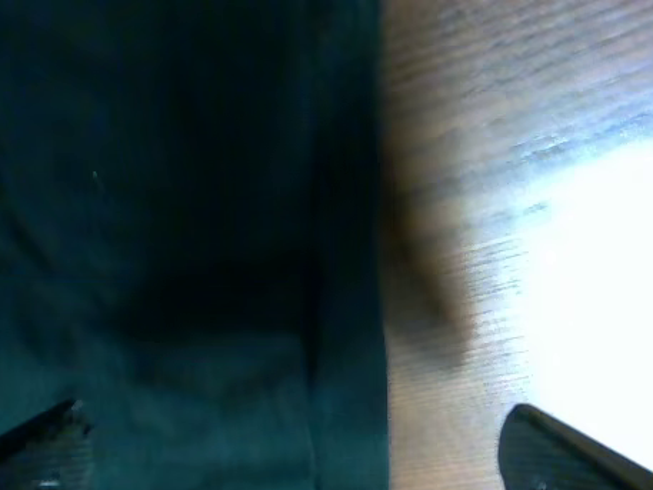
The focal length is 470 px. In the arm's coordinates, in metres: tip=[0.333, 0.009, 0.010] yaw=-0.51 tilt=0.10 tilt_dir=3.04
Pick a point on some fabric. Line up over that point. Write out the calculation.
Fabric: pixel (87, 215)
Where the gripper would land: (303, 362)
Offset right in the image ~ -0.048 m
Offset up in the image ~ 0.036 m
Image right, in the arm's axes = (cos(yaw), sin(yaw)) = (cos(-0.51), sin(-0.51)) = (0.873, -0.488)
Image up, in the arm's axes = (-sin(yaw), cos(yaw)) = (0.488, 0.873)
Move = offset right * image right + offset up * image up = -0.048 * (0.873, -0.488) + 0.036 * (0.488, 0.873) = (-0.024, 0.055) m
Target = tip + move = (0.333, 0.009) + (-0.024, 0.055) = (0.309, 0.064) m
Length of the move = sqrt((-0.024)**2 + 0.055**2) = 0.060 m
Lined up before moving (within 0.02 m)? 0.060 >= 0.02, so no
